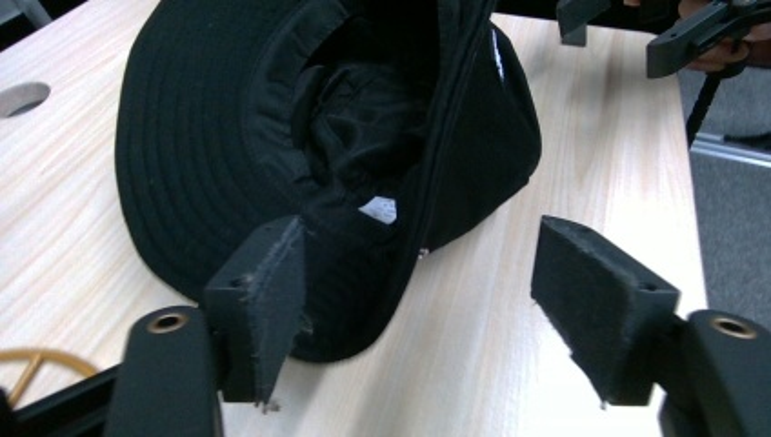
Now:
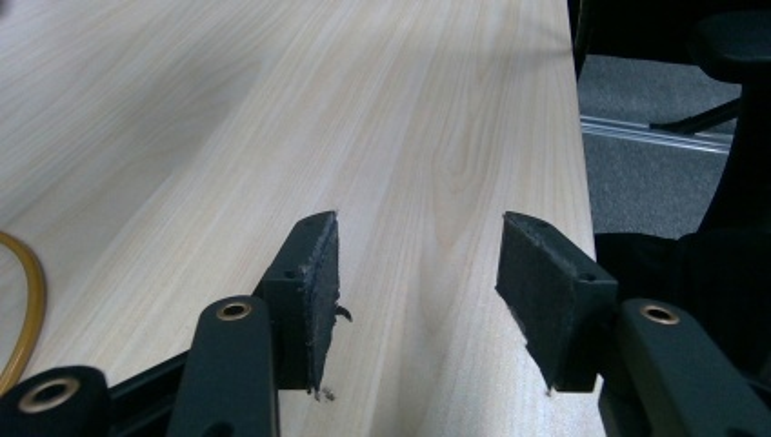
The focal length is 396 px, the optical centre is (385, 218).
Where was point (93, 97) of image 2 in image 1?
hidden
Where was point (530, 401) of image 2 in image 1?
out of view
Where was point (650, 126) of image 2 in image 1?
[724, 138]
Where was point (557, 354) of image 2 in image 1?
on the gripper
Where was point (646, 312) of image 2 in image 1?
on the gripper
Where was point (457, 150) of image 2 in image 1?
hidden
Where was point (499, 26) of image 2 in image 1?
[599, 99]
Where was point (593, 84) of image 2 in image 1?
hidden
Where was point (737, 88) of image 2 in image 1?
out of view
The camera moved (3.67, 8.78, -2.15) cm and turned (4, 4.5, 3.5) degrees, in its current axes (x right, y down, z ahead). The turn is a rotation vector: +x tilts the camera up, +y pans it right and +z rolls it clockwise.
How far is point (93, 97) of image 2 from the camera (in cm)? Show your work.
Match in image 1: hidden, so can't triangulate
Depth by eye: about 27.8 cm
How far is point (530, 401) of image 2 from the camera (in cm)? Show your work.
Match in image 1: out of view, so can't triangulate
Depth by eye: about 14.6 cm
